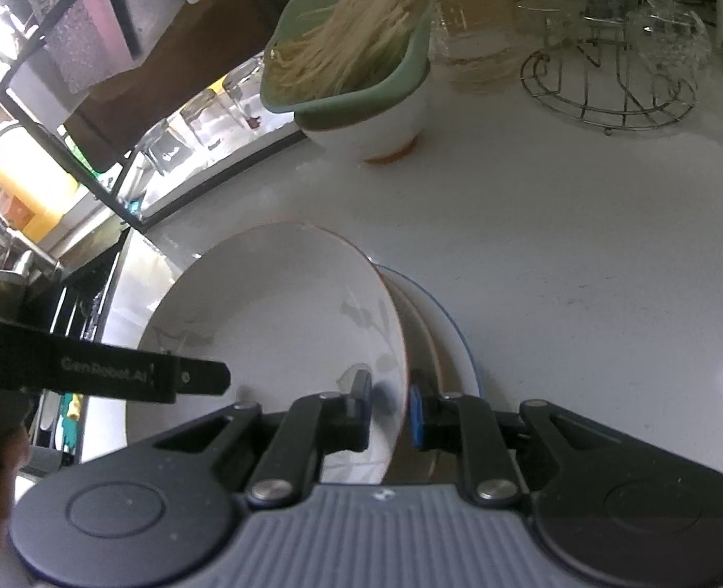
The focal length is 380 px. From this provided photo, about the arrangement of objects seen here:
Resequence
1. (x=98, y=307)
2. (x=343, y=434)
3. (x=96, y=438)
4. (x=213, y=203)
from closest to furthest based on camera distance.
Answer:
(x=343, y=434)
(x=96, y=438)
(x=213, y=203)
(x=98, y=307)

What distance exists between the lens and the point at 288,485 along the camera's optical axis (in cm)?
5.7

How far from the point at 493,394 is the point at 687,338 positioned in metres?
0.113

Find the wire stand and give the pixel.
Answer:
(613, 86)

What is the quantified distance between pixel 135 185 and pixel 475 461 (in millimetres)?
639

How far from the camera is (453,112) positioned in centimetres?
30.5

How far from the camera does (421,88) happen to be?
0.234m

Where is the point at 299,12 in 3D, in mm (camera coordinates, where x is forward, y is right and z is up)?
(250, -55, 234)

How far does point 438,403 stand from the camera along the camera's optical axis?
0.322 ft

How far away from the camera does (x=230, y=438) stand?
7.2cm

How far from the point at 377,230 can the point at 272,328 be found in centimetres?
11.2

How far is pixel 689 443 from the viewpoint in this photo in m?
0.121

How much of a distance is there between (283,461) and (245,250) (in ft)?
0.507

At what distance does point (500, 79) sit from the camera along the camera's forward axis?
302 mm

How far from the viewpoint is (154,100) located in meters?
0.354

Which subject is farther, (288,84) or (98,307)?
(98,307)

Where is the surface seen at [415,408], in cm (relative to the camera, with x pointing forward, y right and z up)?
(10.1, 1.5, -3.2)

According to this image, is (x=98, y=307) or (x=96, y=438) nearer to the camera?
(x=96, y=438)
